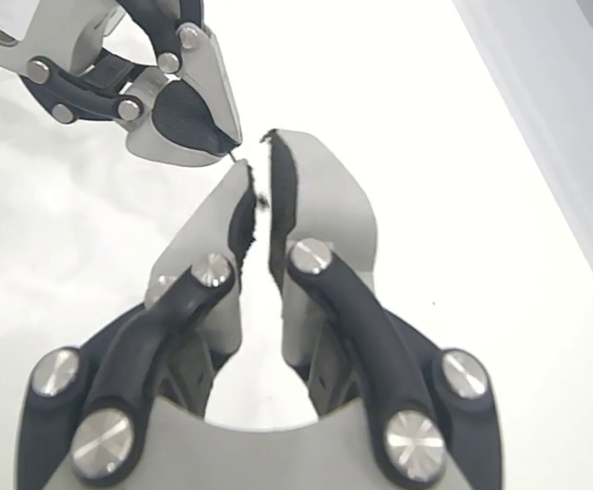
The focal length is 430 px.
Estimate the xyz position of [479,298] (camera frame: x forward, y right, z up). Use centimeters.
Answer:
(42.2, 17.8, -4.5)

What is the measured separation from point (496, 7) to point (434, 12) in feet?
4.422

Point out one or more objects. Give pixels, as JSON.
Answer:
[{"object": "zip tie", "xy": [261, 200]}]

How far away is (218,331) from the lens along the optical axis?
0.087m

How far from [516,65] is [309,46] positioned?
1.419 metres

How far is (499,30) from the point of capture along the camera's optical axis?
1460 millimetres

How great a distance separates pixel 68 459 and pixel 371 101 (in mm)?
409

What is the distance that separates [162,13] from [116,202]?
202 millimetres

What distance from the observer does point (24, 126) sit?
28.0 centimetres

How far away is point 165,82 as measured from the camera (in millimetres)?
155

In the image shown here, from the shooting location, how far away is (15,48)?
12.3 cm

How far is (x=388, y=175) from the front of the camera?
0.404 metres

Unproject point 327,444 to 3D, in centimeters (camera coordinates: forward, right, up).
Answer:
(6.3, 0.4, -2.6)

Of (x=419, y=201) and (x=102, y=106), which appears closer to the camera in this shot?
(x=102, y=106)

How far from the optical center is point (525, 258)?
0.451 m

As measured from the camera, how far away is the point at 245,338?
13.04 inches

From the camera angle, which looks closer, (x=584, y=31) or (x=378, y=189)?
(x=378, y=189)

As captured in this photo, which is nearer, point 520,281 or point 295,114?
point 295,114
